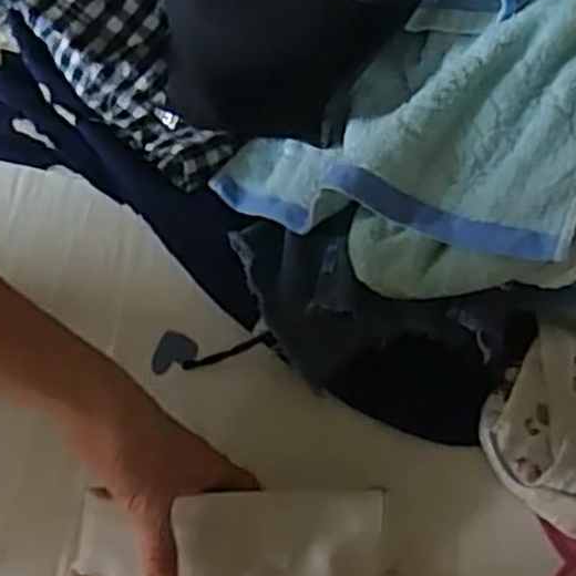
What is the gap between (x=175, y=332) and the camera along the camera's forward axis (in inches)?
23.08

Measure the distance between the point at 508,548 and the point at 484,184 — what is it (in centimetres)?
21.8

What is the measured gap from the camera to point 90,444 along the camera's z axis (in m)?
0.439

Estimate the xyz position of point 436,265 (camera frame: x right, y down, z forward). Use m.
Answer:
(0.088, -0.013, 0.482)

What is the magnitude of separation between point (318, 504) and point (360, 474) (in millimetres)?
53

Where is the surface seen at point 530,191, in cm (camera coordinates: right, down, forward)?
(13.8, -5.5, 45.7)

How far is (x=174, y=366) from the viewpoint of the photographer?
1.898ft

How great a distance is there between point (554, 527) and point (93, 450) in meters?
0.270

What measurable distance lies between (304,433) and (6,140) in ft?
1.057

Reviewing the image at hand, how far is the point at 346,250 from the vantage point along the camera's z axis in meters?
0.521

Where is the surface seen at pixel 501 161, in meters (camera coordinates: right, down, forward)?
(0.126, -0.074, 0.474)

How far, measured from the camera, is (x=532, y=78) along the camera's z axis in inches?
18.59

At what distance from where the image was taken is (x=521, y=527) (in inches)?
19.91

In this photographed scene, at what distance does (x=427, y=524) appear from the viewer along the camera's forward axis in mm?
518

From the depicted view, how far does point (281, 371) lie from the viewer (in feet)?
1.847

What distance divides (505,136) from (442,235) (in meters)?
0.070

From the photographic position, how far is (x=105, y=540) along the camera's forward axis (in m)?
0.491

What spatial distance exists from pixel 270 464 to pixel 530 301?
0.194m
